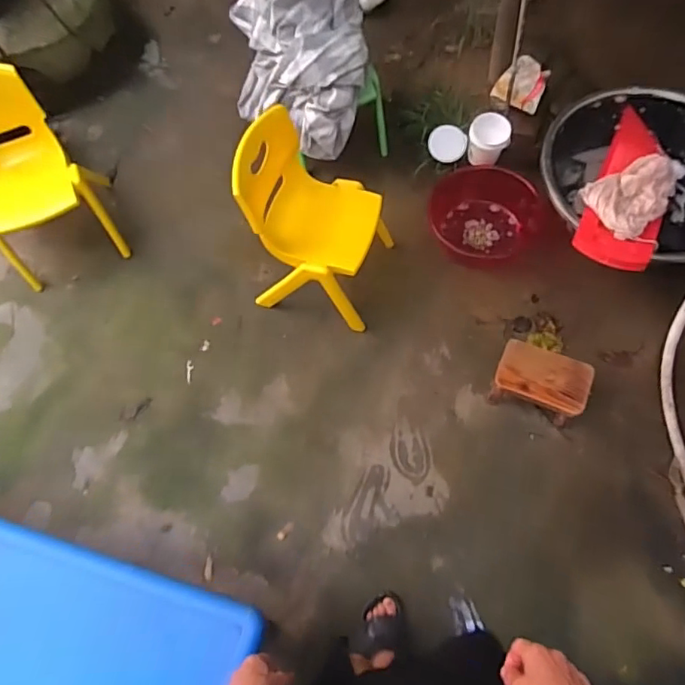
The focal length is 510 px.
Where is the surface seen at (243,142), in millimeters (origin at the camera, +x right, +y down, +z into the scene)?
(-225, -454, 1215)

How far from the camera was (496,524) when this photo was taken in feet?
4.192

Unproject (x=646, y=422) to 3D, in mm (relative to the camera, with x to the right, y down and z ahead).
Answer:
(806, 216, 1318)

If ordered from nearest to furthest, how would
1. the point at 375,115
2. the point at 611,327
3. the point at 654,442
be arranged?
the point at 654,442 → the point at 611,327 → the point at 375,115

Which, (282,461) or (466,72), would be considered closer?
(282,461)

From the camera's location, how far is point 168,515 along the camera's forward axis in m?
1.368

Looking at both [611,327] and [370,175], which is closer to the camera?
[611,327]

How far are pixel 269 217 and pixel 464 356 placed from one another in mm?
733

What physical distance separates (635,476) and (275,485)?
3.079 feet

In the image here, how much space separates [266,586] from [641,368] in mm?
1139

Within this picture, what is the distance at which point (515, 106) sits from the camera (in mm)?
1751

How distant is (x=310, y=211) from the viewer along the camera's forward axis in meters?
1.434

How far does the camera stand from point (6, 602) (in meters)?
1.170

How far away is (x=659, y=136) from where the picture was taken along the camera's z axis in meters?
1.530

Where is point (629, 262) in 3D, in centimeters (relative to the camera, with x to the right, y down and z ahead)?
(76.7, -20.9, 135.2)

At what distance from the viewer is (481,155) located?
5.382 ft

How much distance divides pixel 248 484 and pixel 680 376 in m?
1.227

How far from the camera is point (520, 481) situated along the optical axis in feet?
4.345

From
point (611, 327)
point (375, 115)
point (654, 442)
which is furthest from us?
point (375, 115)

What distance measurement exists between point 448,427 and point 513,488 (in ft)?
0.769

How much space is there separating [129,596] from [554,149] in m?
1.705

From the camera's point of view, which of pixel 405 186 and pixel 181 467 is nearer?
pixel 181 467

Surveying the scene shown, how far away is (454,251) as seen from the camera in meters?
1.620
